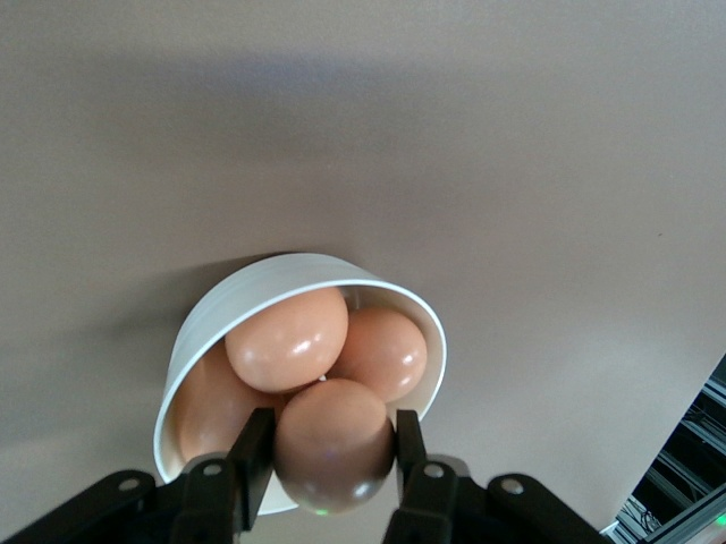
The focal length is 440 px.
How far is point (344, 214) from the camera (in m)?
0.185
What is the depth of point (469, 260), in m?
0.234
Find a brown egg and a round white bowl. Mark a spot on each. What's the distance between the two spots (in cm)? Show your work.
Brown egg: at (335, 436), depth: about 14.0 cm
Round white bowl: at (199, 323), depth: about 15.0 cm
Gap in the image plane: about 5.9 cm
Depth gap = 15.0 - 14.0 = 1.0 cm
Total distance = sqrt(gap in the image plane^2 + depth gap^2) = sqrt(5.9^2 + 1.0^2) = 6.0 cm
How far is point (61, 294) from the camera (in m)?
0.149
